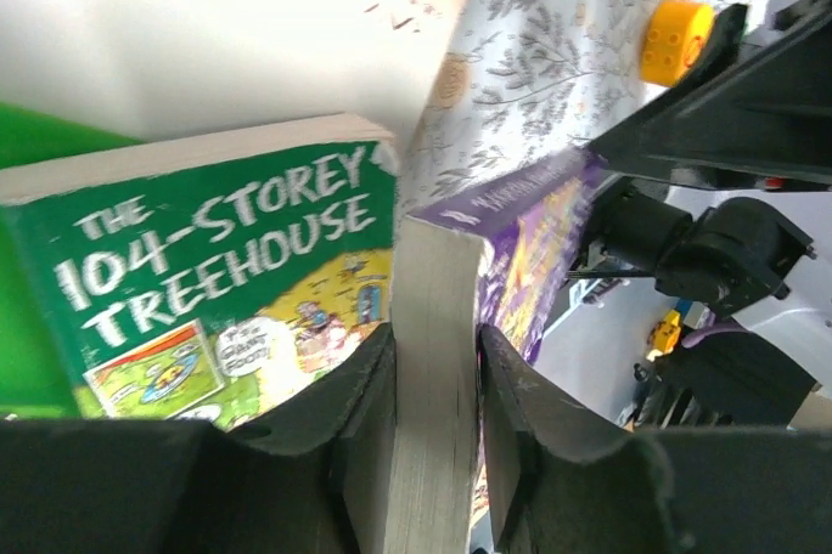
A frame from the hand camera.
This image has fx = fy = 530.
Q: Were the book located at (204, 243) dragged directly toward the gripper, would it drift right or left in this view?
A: right
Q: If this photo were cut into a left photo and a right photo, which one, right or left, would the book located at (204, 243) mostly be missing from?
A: right
